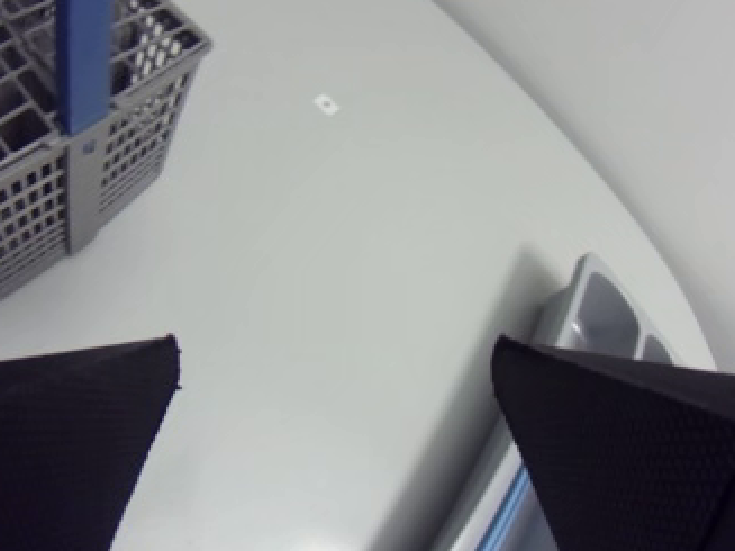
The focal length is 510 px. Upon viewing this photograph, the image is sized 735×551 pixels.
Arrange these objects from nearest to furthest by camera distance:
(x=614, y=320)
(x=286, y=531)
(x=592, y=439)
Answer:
(x=592, y=439) → (x=286, y=531) → (x=614, y=320)

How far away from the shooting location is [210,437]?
257 mm

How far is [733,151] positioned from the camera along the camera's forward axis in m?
0.46

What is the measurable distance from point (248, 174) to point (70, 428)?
0.28 m

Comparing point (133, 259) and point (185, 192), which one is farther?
point (185, 192)

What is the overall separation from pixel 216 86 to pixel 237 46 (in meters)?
0.05

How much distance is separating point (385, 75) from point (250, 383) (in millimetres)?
303

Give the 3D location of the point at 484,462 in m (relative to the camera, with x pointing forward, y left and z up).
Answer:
(0.310, -0.076, -0.121)

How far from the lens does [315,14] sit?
43.0 cm

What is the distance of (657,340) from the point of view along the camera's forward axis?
15.78 inches

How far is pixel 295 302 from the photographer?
0.31 meters

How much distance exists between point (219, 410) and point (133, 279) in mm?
87

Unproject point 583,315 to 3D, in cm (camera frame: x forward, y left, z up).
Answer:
(42.4, -19.0, -3.9)

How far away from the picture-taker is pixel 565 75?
1.743 feet

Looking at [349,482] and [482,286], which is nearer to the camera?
[349,482]

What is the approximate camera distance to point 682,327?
0.55m

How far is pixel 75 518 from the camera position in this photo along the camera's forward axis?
63mm
